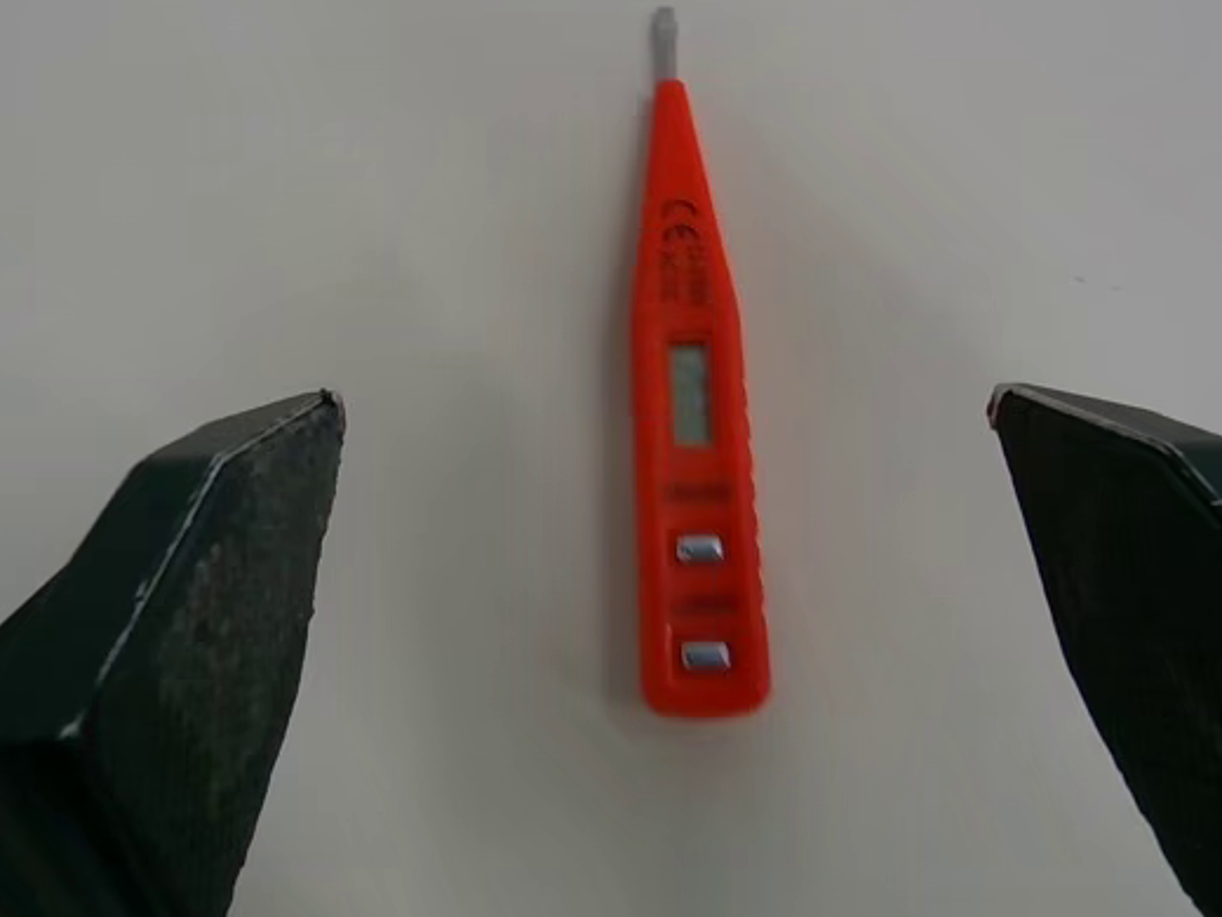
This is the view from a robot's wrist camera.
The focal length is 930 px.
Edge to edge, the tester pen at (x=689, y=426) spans 1.6 centimetres.
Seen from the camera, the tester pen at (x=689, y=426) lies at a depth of 13.5 centimetres.
